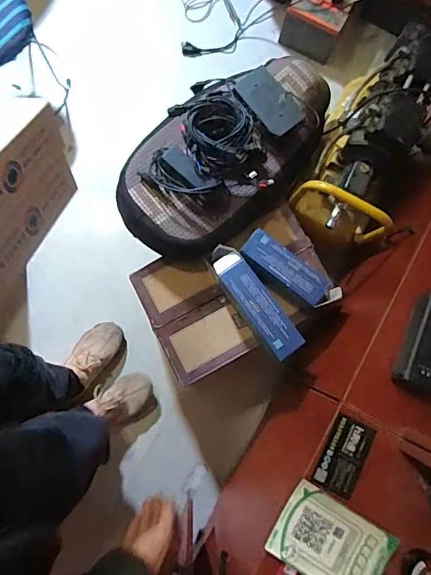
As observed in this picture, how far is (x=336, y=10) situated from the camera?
1257 mm

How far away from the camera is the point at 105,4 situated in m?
1.453

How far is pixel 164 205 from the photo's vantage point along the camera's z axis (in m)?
0.978

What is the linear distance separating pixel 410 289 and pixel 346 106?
60.5 cm

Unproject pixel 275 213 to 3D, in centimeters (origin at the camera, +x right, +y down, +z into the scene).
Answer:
(14.8, -18.7, 107.6)

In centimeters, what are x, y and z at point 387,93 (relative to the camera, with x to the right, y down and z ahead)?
(37.8, -43.0, 93.8)

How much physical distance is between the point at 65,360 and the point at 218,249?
21.58 inches

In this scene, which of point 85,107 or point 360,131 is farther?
point 85,107

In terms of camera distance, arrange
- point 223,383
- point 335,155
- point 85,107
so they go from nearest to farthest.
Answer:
1. point 335,155
2. point 223,383
3. point 85,107

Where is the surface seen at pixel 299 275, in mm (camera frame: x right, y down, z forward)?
(182, -31, 963)

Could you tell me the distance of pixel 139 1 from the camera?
144.8 cm

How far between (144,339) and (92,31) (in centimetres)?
107.9

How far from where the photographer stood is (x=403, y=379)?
2.364 ft

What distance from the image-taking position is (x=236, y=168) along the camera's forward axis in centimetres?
92.9

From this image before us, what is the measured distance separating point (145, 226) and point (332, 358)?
0.511m

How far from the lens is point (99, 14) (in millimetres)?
1444

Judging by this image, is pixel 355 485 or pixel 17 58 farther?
pixel 17 58

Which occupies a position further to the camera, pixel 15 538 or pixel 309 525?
pixel 309 525

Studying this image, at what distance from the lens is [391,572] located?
0.730 m

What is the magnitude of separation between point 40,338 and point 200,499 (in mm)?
635

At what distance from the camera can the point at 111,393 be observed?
1.206 m

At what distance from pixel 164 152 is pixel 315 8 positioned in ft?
2.465

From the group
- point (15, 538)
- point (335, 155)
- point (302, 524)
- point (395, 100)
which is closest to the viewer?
point (15, 538)
